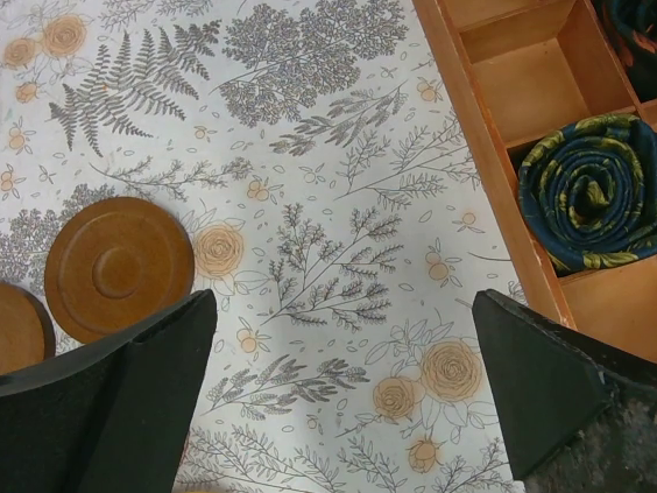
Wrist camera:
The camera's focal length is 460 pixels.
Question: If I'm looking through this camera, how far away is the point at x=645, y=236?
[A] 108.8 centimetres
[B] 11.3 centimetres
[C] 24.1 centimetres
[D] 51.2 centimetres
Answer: C

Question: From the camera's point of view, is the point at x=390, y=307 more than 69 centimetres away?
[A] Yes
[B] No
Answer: B

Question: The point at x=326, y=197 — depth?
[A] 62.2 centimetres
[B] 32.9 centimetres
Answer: B

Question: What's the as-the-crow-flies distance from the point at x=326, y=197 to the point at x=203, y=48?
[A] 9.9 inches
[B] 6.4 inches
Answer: B

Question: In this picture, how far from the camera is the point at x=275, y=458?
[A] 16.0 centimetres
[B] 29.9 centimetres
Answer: B

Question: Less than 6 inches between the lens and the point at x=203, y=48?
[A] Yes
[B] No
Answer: B

